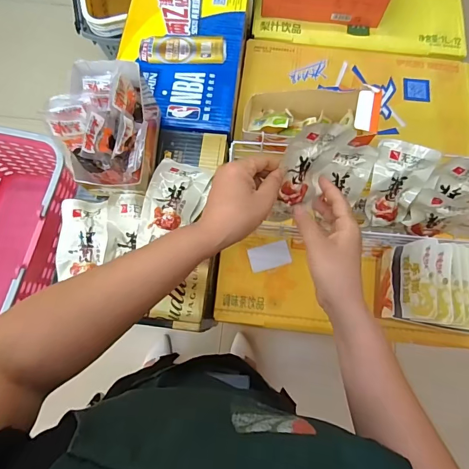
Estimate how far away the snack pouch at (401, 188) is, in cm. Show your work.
Edge pixels: (408, 142), (386, 227)
Actual size ≈ 11.8 cm
Size in the image = √((408 - 386)² + (227 - 142)²) = 88 px
Focal length ≈ 370 px
Depth = focal length · actual size / size in the image = 370 · 11.8 / 88 = 49.6 cm
